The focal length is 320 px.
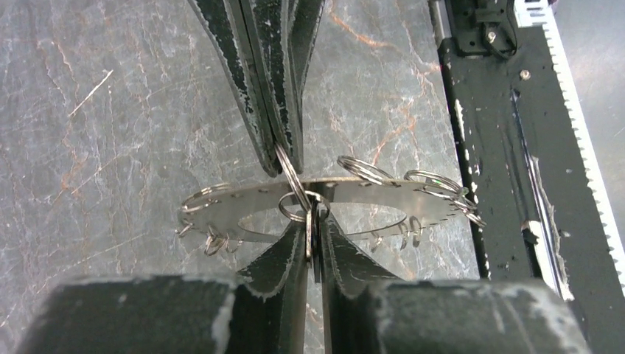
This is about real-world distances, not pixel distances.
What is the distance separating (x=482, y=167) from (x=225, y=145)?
26.2 cm

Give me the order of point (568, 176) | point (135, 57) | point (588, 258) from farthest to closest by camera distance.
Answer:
point (135, 57) → point (568, 176) → point (588, 258)

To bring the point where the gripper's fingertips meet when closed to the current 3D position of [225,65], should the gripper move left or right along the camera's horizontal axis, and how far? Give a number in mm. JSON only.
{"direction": "left", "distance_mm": 21}

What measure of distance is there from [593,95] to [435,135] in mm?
176

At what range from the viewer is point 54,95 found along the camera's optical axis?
0.35m

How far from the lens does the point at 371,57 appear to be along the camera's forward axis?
1.161 feet

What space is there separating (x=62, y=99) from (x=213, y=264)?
0.837ft

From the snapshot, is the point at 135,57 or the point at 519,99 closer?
the point at 519,99

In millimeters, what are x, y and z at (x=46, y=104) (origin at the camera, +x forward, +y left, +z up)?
(350, 301, 81)

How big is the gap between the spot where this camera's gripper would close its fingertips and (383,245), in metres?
0.17

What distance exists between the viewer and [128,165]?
32.8cm

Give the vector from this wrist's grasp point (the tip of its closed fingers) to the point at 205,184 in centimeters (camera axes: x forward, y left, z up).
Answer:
(17.2, 11.0, 1.2)

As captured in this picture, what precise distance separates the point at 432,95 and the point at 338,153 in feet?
0.39

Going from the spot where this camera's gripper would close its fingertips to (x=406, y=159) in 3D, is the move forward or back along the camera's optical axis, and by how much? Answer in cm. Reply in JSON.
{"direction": "forward", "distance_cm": 17.2}

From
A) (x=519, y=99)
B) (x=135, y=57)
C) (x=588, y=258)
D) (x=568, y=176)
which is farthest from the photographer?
(x=135, y=57)

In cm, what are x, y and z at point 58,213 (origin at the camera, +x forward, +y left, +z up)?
(31.7, 26.0, -3.6)

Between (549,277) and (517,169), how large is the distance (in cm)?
10.4

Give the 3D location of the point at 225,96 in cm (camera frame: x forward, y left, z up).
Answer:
(34.6, 10.0, 8.9)

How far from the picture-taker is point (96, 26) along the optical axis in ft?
1.23

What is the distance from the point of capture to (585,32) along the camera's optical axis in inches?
13.90

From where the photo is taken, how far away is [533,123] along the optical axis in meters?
0.33

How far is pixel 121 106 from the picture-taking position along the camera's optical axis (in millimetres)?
346

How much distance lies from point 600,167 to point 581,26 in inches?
6.52

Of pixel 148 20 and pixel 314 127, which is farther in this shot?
pixel 148 20

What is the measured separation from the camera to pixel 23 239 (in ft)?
1.02

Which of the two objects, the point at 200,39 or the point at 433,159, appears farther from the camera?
the point at 200,39

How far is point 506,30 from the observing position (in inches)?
13.75
